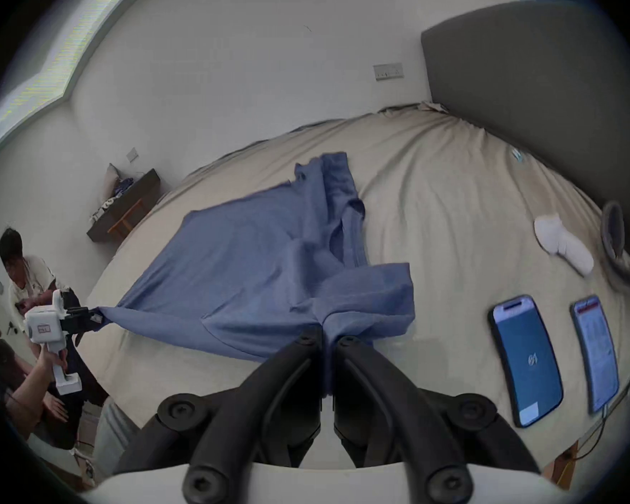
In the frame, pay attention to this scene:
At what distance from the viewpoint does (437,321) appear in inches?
7.56

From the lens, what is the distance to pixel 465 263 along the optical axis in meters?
0.22

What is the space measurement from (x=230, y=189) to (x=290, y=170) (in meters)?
0.26

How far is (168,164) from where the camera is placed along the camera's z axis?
1381mm

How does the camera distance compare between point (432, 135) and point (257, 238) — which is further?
point (432, 135)

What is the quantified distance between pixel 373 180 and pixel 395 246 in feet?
0.71

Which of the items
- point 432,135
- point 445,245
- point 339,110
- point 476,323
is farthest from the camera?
point 339,110

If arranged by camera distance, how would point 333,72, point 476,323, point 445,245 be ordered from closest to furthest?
point 476,323 < point 445,245 < point 333,72

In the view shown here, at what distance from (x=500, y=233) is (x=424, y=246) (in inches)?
5.39

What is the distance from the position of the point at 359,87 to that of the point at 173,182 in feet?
5.55

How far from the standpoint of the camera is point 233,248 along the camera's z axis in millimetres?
409

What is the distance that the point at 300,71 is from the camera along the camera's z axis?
0.89 metres

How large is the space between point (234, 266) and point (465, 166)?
0.56 m

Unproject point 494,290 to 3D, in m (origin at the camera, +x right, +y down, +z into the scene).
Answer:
(0.220, 0.050, 0.183)

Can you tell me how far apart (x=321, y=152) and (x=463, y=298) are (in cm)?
65.8

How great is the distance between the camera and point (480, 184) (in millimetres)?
314

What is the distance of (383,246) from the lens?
29.4 cm

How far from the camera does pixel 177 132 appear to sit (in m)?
1.17

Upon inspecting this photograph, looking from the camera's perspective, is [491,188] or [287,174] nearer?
[491,188]

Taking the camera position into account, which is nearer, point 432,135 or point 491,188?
point 491,188

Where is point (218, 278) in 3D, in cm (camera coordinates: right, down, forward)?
(-18.2, 5.0, 35.4)

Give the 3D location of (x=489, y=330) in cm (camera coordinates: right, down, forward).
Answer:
(18.9, 8.9, 15.8)

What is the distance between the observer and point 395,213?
1.104 feet
